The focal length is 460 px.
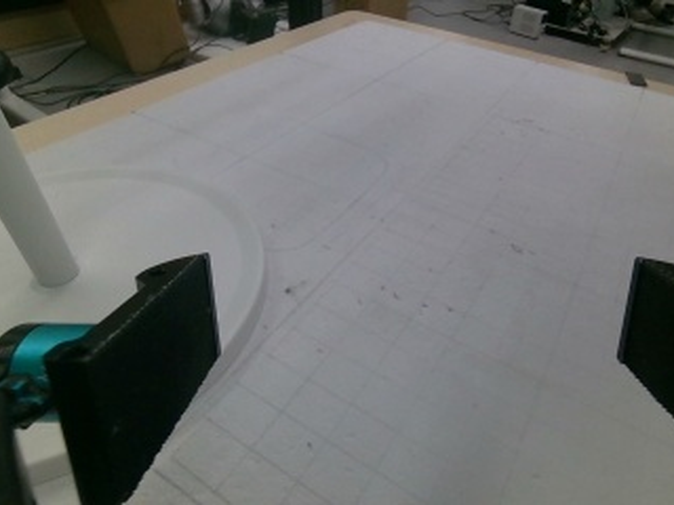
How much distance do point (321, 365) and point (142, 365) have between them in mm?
154

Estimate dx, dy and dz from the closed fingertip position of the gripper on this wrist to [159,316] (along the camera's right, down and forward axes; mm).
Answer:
(-47, 3, -37)

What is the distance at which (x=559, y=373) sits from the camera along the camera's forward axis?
217 mm

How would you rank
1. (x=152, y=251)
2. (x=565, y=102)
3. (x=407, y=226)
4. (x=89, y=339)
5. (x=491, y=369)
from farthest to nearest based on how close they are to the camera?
(x=565, y=102) > (x=407, y=226) > (x=152, y=251) > (x=491, y=369) > (x=89, y=339)

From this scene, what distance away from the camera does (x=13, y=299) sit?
234 millimetres

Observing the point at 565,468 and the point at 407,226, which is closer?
the point at 565,468

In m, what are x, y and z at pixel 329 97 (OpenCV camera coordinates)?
(-0.006, -0.153, 0.452)

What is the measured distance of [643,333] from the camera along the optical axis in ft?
0.25

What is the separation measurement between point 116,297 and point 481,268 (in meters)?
0.20

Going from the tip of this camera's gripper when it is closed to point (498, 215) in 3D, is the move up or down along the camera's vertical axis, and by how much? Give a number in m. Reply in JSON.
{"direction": "up", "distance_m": 0.034}

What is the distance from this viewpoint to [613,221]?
1.025ft

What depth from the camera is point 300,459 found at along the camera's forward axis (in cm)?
18.6

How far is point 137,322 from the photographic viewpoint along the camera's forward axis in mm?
70

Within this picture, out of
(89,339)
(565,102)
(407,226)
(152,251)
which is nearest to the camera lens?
(89,339)

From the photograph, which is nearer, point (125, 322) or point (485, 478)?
point (125, 322)

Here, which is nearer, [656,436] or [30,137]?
[656,436]

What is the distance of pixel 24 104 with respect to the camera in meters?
1.44

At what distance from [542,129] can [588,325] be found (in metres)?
0.25

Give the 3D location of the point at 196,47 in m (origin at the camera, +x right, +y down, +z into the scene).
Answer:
(-0.599, -0.887, 2.017)

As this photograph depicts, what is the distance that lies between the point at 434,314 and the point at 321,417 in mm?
84

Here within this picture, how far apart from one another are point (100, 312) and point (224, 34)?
2213 mm

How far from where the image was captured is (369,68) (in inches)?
20.47

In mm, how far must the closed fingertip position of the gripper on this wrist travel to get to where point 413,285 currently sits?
151

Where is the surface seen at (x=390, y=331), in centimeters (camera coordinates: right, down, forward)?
(2.8, 4.1, 23.5)

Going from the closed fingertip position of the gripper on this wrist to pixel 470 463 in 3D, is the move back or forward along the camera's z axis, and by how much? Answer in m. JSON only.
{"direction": "forward", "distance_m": 0.071}

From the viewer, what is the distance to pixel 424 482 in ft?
0.58

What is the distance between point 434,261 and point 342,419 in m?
0.12
